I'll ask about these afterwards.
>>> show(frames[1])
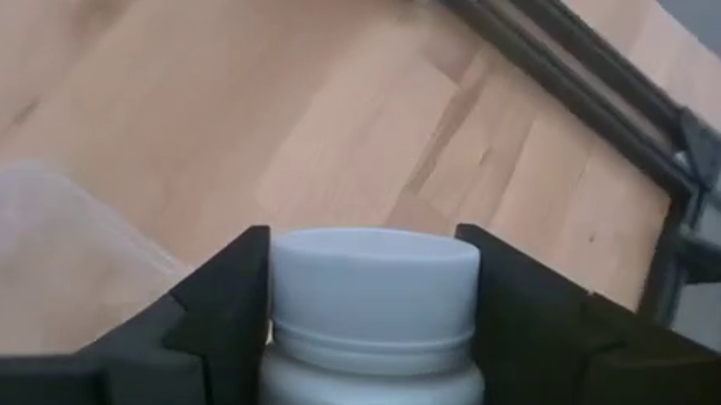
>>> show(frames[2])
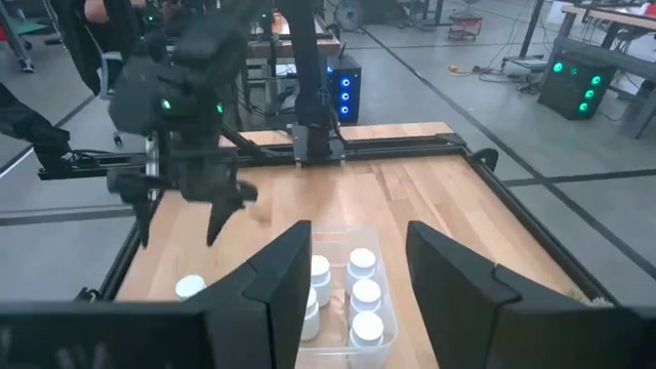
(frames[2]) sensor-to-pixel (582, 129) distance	303 centimeters.
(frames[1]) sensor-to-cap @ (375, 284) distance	8 centimeters.
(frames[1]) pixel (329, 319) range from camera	8 centimeters.
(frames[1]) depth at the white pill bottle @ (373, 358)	8 centimeters.
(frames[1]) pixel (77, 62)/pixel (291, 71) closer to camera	Pixel (77, 62).
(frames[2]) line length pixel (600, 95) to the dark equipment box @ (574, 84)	25 centimeters.
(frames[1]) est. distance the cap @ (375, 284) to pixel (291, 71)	34 centimeters.
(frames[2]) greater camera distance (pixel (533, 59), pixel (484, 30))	Pixel (484, 30).
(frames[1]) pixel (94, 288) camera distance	31 centimeters.
